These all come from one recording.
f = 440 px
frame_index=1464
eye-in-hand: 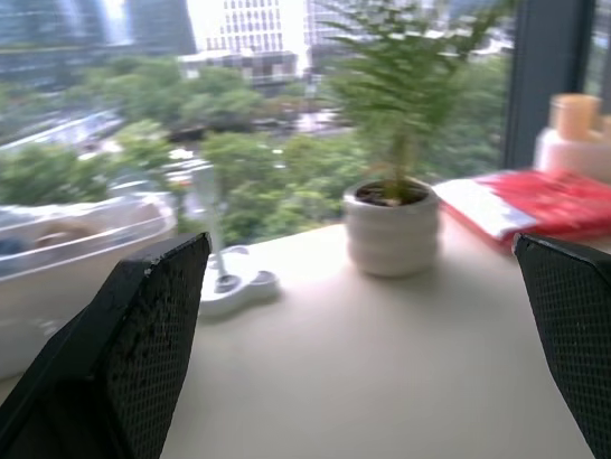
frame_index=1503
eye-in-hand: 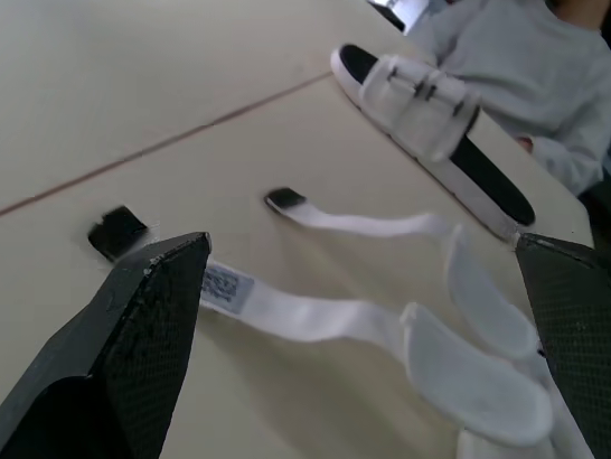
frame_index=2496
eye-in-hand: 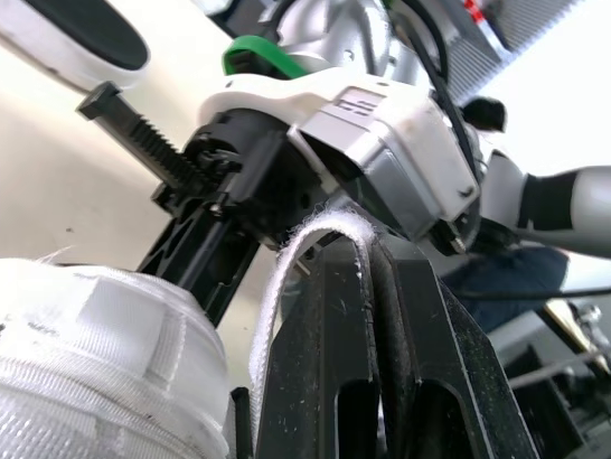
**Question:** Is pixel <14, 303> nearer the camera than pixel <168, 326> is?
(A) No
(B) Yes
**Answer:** (B) Yes

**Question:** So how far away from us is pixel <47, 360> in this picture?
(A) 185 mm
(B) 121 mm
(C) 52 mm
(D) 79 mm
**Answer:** (D) 79 mm

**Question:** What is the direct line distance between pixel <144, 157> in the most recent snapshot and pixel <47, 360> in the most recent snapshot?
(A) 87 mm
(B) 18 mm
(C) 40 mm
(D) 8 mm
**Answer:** (A) 87 mm

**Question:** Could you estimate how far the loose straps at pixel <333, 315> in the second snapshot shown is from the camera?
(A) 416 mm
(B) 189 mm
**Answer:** (B) 189 mm

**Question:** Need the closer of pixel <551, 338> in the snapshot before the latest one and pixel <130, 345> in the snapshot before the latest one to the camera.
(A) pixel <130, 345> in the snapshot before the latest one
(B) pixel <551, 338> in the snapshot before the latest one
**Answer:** (A) pixel <130, 345> in the snapshot before the latest one

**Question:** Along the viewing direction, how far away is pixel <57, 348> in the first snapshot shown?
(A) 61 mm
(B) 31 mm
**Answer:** (A) 61 mm

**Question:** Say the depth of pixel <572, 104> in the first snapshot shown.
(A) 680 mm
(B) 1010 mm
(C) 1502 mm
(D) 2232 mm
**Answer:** (A) 680 mm

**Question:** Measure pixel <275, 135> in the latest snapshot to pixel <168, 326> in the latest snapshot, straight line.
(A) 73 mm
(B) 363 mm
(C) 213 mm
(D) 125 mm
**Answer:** (A) 73 mm

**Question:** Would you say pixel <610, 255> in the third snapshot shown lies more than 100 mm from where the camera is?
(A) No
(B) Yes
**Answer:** (B) Yes

